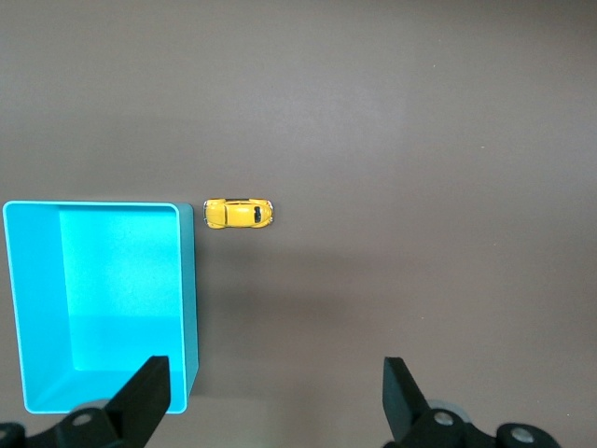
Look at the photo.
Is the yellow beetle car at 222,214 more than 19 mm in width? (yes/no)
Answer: yes
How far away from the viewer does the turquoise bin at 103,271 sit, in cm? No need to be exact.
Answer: 61 cm
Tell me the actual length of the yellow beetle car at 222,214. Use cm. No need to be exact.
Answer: 11 cm
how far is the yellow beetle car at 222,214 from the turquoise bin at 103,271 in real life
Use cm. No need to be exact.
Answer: 23 cm
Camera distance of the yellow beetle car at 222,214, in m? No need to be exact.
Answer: 0.57 m
